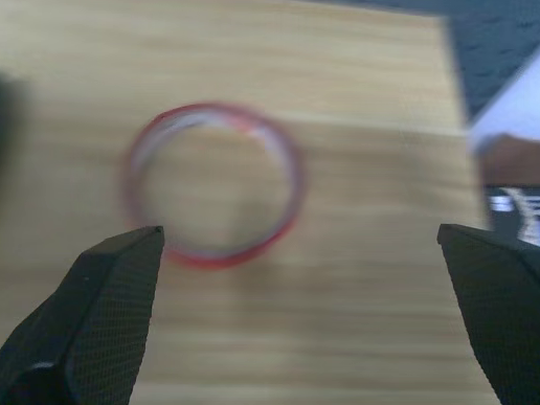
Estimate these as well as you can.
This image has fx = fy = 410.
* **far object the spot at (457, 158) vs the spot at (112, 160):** the spot at (457, 158)
